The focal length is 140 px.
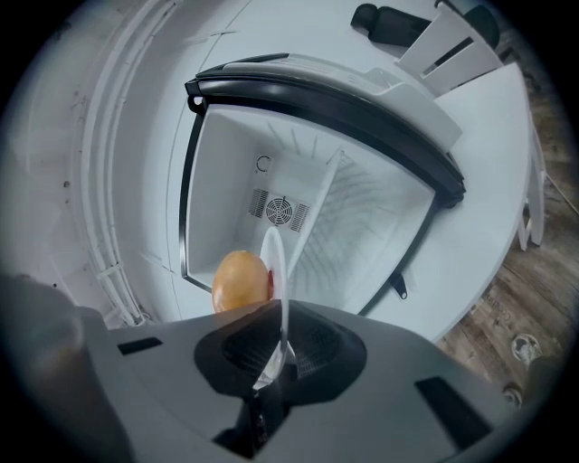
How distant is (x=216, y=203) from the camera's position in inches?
12.09

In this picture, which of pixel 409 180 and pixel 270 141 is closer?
pixel 409 180

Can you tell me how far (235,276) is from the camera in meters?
0.12

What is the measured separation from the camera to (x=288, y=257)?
0.47 m

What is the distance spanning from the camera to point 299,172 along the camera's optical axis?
373 millimetres

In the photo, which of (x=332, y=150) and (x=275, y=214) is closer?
(x=332, y=150)

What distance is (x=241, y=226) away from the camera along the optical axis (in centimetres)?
45.5

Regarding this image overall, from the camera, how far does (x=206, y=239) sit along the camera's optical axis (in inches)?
12.61

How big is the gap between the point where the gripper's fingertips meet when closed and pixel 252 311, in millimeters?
27

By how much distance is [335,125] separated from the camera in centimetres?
14.8

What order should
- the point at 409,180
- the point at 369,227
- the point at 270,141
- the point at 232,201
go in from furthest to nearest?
1. the point at 232,201
2. the point at 369,227
3. the point at 270,141
4. the point at 409,180

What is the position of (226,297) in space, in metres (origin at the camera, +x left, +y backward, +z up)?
(0.058, -0.120, -0.064)

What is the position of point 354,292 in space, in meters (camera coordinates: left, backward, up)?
(-0.163, -0.297, -0.146)

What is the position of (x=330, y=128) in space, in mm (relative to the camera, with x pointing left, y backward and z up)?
(-61, -160, 144)

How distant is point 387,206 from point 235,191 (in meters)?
0.40

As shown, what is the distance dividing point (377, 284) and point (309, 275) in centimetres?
25.3

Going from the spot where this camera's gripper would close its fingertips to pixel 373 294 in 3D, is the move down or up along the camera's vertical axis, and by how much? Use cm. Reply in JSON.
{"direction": "down", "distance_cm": 7.4}

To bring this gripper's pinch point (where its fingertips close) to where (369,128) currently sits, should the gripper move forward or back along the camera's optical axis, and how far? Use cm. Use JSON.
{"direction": "forward", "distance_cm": 2.5}

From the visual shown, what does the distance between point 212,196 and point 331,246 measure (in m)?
0.37

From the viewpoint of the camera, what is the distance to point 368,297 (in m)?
0.24

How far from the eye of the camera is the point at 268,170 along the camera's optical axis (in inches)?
15.09

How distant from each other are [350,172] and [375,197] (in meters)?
0.12

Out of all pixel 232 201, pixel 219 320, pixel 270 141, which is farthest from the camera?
pixel 232 201

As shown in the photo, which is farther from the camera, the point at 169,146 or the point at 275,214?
the point at 169,146

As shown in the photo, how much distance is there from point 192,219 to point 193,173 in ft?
0.31

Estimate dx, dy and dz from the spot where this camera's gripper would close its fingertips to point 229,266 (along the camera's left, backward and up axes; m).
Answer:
(0.049, -0.021, 0.019)

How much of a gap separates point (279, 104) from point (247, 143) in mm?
192
